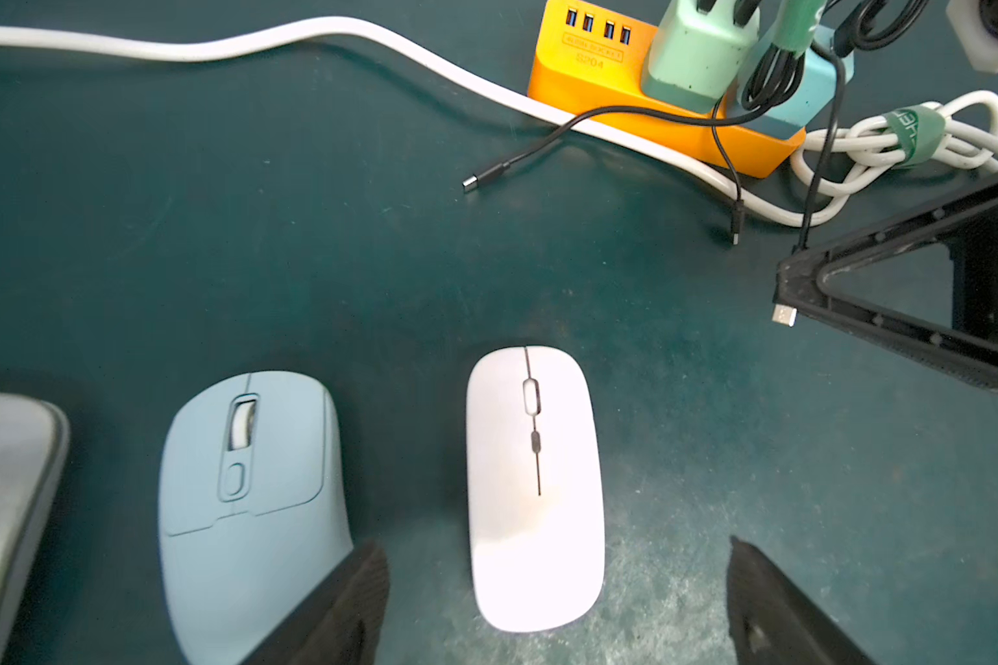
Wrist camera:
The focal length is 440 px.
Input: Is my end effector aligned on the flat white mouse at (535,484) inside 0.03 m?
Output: No.
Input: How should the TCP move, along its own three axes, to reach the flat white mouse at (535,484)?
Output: 0.008 m to the left, 0.049 m down, 0.070 m forward.
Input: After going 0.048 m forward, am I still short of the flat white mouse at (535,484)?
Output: Yes.
